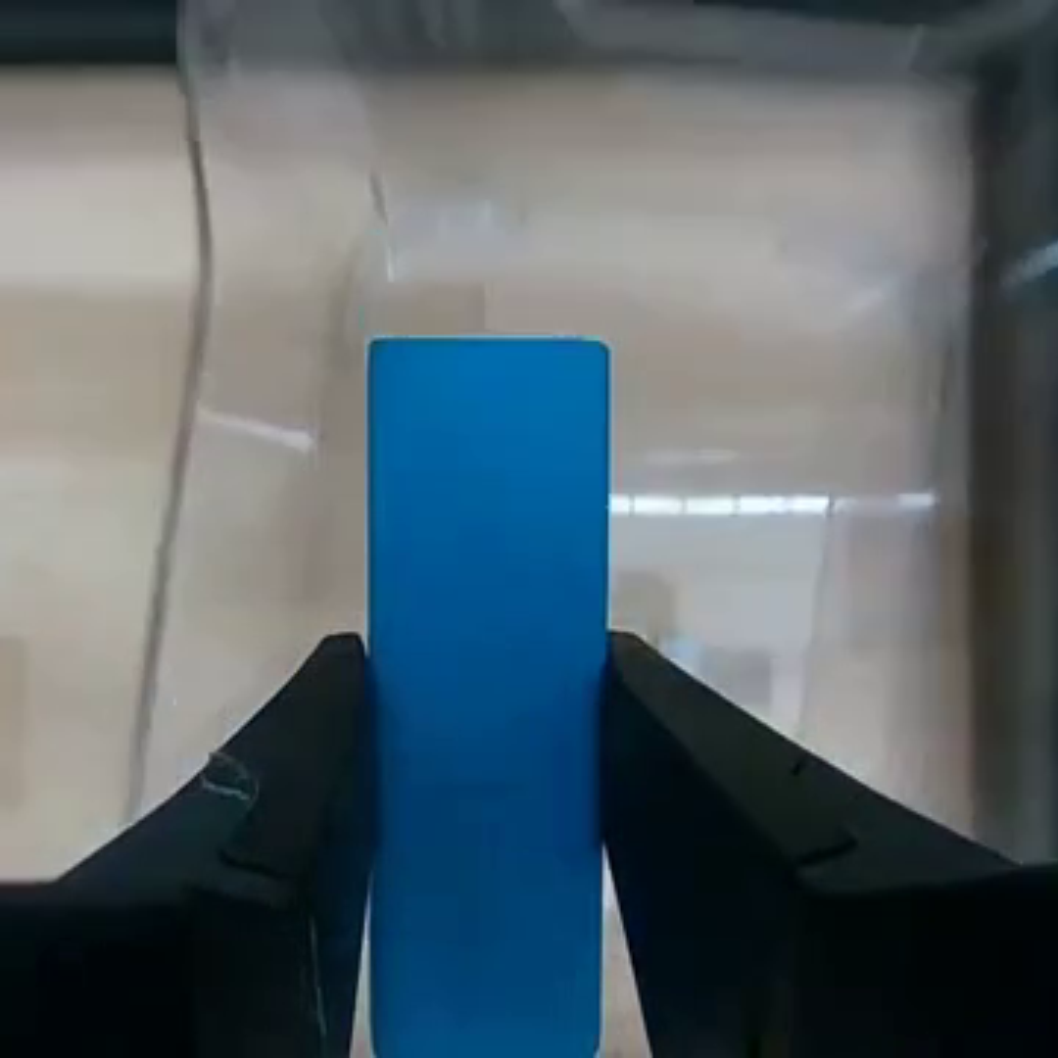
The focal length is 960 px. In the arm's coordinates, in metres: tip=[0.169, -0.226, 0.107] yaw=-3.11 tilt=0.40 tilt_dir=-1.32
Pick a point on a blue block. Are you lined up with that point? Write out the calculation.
Blue block: at (486, 407)
Where the gripper would land: (498, 682)
Gap right in the image ≈ -0.001 m
Gap up in the image ≈ 0.028 m
Image right, in the arm's axes = (cos(yaw), sin(yaw)) = (cos(-3.11), sin(-3.11)) = (-1.000, -0.032)
Image up, in the arm's axes = (-sin(yaw), cos(yaw)) = (0.032, -1.000)
Move = gap right × image right + gap up × image up = -0.001 × (-1.000, -0.032) + 0.028 × (0.032, -1.000) = (0.002, -0.028) m
Target = tip + move = (0.169, -0.226) + (0.002, -0.028) = (0.171, -0.254) m
Length of the move = √(0.002² + (-0.028)²) = 0.028 m
Lined up (within 0.02 m)? 0.028 ≥ 0.02, so no
